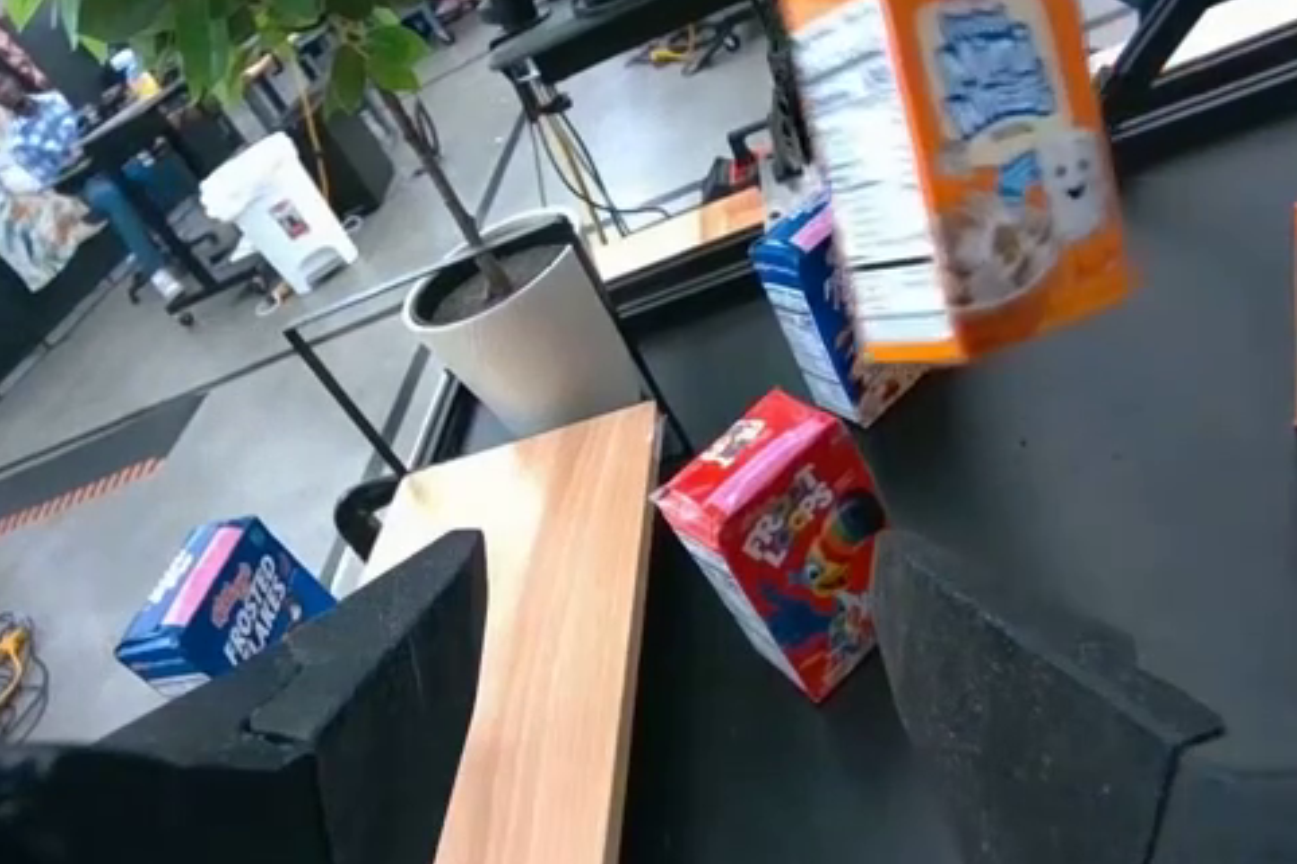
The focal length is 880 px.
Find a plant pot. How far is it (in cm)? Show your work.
Position in the image: (536, 353)
Opposite edges: (444, 365), (597, 300)
Apparent span = sqrt((597 - 444)^2 + (365 - 300)^2) = 166 px
Actual span ≈ 10.9 cm
Distance = focal length * actual span / apparent span = 880 * 10.9 / 166 = 57.8 cm
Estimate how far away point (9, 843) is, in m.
0.04
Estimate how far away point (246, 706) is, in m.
0.06
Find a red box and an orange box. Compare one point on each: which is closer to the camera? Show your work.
Red box: at (770, 504), depth ≈ 33.8 cm
Orange box: at (951, 98), depth ≈ 24.0 cm
Depths: 24.0 < 33.8
Answer: orange box
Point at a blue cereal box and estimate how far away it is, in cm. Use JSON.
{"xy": [232, 593], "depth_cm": 38.8}
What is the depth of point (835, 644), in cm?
38.0
